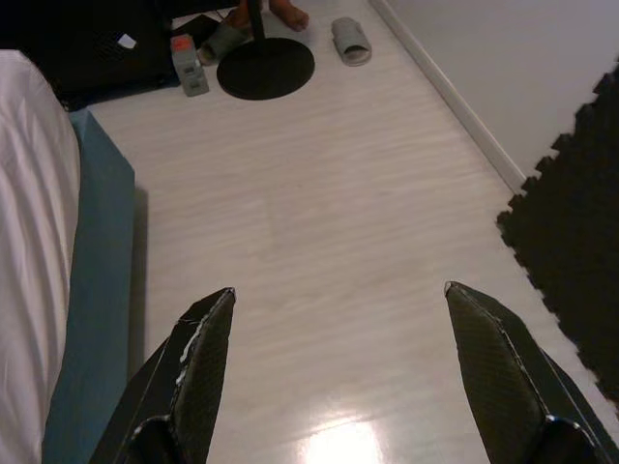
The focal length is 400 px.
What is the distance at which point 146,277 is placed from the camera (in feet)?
3.023

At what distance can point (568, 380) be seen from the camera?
0.072m

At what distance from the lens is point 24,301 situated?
491 millimetres

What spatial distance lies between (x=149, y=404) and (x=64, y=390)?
61.0 centimetres

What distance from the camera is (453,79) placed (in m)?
1.074

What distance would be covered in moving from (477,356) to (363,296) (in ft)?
2.496

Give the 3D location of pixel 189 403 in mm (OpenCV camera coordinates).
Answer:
(-23, 33, 75)

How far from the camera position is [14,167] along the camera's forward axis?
0.536 meters

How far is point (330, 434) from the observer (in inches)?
27.71

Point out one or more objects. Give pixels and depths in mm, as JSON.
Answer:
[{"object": "orange-red cap", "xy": [182, 43], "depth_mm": 1253}]

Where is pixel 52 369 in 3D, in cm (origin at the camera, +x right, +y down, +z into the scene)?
(-33.1, 17.5, 50.3)

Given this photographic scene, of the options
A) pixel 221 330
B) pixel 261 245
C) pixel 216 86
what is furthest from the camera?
pixel 216 86

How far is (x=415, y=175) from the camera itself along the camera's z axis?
3.305 ft

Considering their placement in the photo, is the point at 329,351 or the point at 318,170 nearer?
the point at 329,351

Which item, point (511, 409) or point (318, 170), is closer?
point (511, 409)

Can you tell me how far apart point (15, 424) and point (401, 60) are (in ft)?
4.256

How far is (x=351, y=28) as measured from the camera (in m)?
1.309

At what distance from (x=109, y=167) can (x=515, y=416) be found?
0.921 meters
